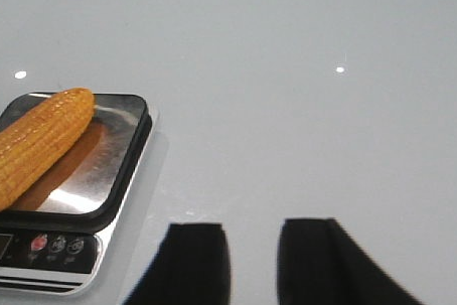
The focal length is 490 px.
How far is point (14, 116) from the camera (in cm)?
46.3
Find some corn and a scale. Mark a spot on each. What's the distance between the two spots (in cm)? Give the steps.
Corn: pixel (10, 161), depth: about 36.9 cm
Scale: pixel (46, 244), depth: about 37.1 cm
Gap in the image plane: about 6.7 cm
Depth gap = 37.1 - 36.9 = 0.2 cm
Distance = sqrt(gap in the image plane^2 + depth gap^2) = sqrt(6.7^2 + 0.2^2) = 6.7 cm
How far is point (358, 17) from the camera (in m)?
0.614
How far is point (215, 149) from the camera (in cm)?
46.6
